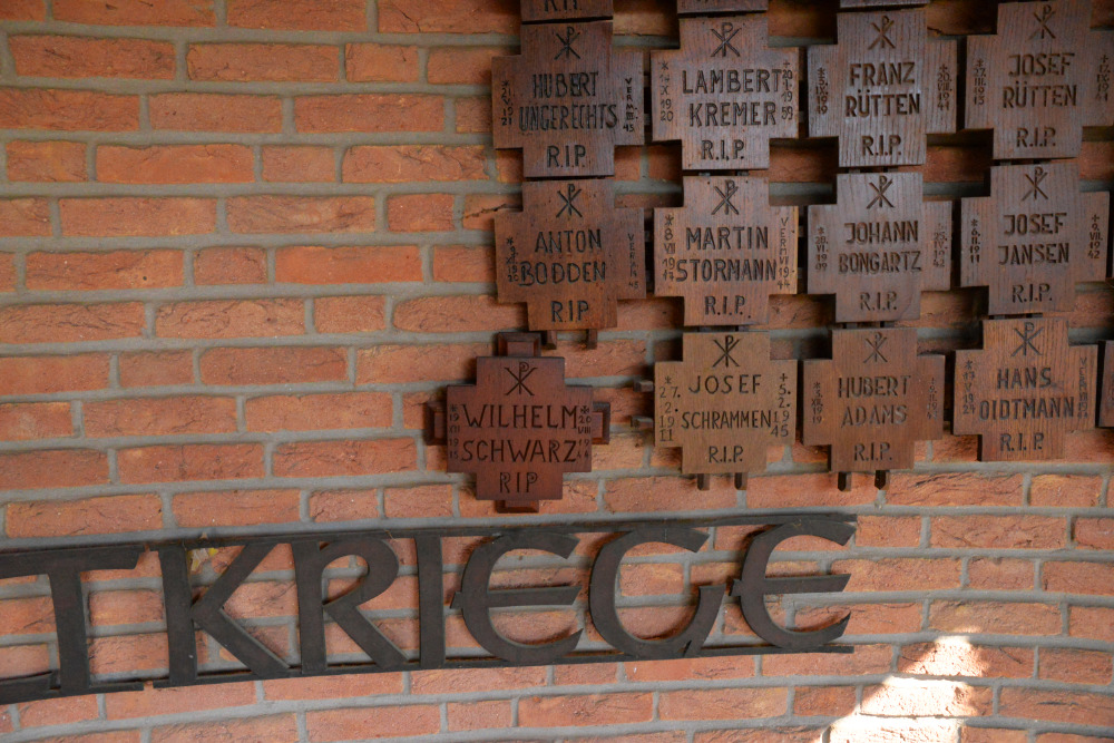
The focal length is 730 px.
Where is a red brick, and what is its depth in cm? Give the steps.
Pixel: (91, 57)
Opposite edges: (11, 52), (173, 60)
Apparent size = sqrt((173 - 11)**2 + (60 - 52)**2) = 162 px
Physical size ~ 23.5 cm
Distance from the camera = focal length * physical size / apparent size = 730 * 23.5 / 162 = 105.9 cm
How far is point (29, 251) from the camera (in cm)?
107.1
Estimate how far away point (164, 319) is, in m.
1.093
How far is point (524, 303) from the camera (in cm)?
113.0
